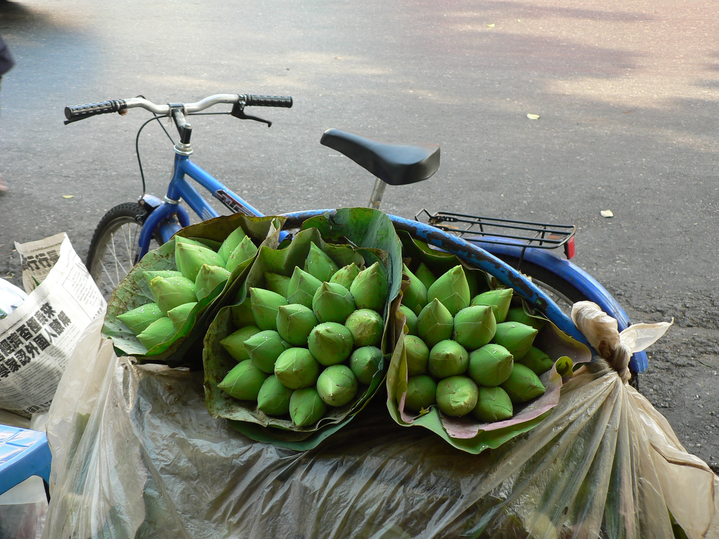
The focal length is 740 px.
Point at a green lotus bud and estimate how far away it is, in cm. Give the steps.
Location: (244, 381)
Edges: (222, 390), (265, 373)
Size in the image = √((265 - 222)² + (390 - 373)²) = 46 px
True size ≈ 6.6 cm
Distance from the camera = focal length × true size / size in the image = 740 × 6.6 / 46 = 106.2 cm
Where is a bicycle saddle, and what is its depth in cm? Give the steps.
Location: (386, 156)
Edges: (320, 140), (437, 170)
Size in the image = √((437 - 320)² + (170 - 140)²) = 121 px
True size ≈ 25.6 cm
Distance from the camera = focal length × true size / size in the image = 740 × 25.6 / 121 = 156.6 cm
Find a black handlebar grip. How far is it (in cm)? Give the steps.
Location: (268, 100)
Edges: (244, 100), (291, 101)
Size in the image = √((291 - 244)² + (101 - 100)²) = 47 px
True size ≈ 12.3 cm
Distance from the camera = focal length × true size / size in the image = 740 × 12.3 / 47 = 193.7 cm
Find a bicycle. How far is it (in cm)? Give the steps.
Location: (375, 159)
Edges: (69, 120), (625, 314)
Size in the image = √((625 - 69)² + (314 - 120)²) = 589 px
True size ≈ 134.5 cm
Distance from the camera = focal length × true size / size in the image = 740 × 134.5 / 589 = 169.0 cm
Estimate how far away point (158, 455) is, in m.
1.07
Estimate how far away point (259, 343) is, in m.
1.05
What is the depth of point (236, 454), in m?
1.05
